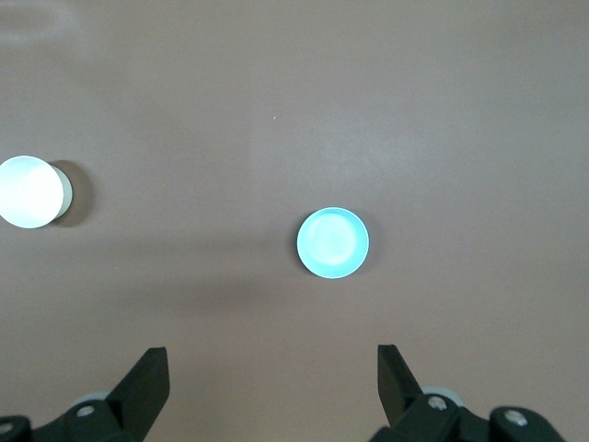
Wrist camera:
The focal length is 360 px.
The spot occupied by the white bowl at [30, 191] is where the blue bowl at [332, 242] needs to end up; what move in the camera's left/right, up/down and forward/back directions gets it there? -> 52 cm to the left, then 9 cm up, then 3 cm back.
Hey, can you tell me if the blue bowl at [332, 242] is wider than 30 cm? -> No.
